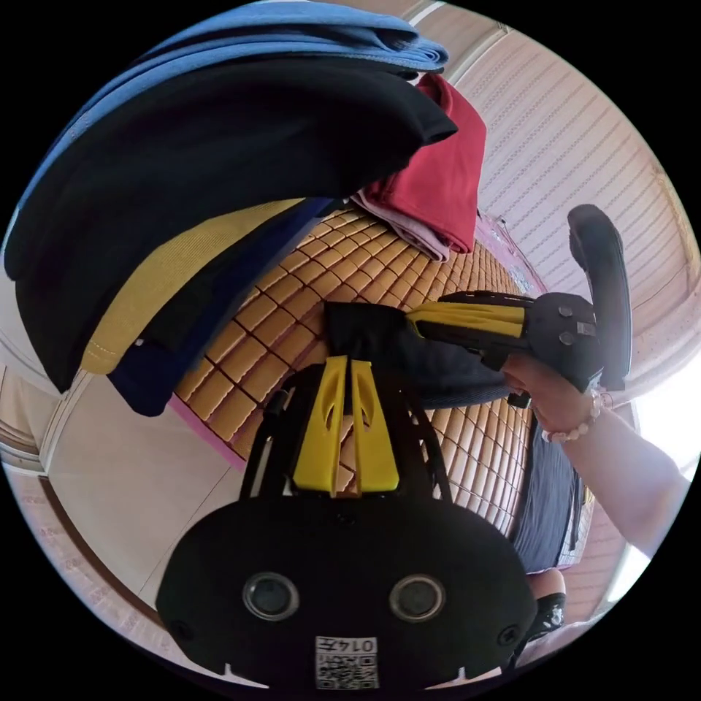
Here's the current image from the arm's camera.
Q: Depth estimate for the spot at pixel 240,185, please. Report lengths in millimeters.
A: It's about 87 mm away.
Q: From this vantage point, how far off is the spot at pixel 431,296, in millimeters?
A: 471 mm from the camera.
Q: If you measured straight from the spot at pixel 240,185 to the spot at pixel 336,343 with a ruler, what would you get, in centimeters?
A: 24.0 cm
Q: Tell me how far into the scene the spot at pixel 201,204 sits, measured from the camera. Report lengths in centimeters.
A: Roughly 8.0 cm from the viewpoint.
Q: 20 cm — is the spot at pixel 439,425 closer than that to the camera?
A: nope
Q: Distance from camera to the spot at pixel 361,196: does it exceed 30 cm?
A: yep
